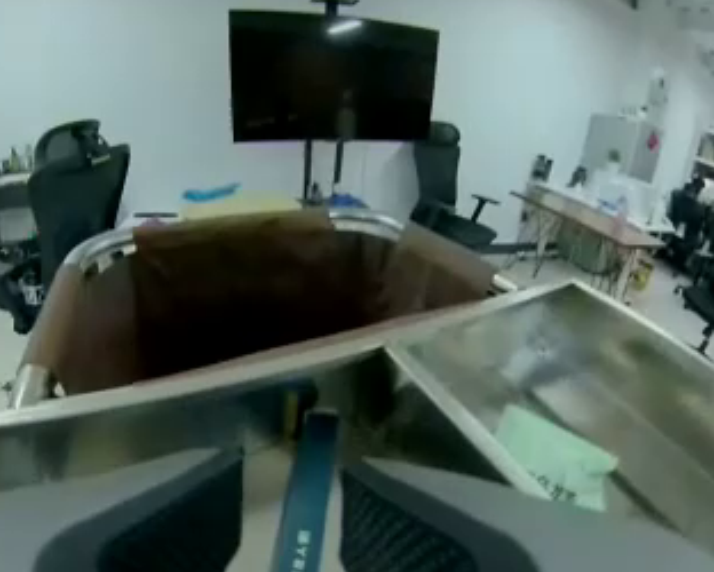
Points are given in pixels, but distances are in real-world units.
From pixel column 140, row 40 to pixel column 321, row 131 it is 1.4 m.
The z-distance from the camera to pixel column 110, row 177 is 1.2 m.
Pixel column 442, row 172 lies at roughly 2.7 m from the camera.
The direct distance between pixel column 110, row 177 and pixel column 264, row 17 works out to 1.3 m.
With pixel column 140, row 40 set to zero depth, pixel column 529, row 42 sits at 0.8 m.
Taking depth into account, pixel column 529, row 42 and pixel column 28, row 69 are 4.0 m apart.
Measured from the camera, pixel column 28, row 69 is 1.6 m away.
The camera is separated from pixel column 264, row 17 by 1.6 m.
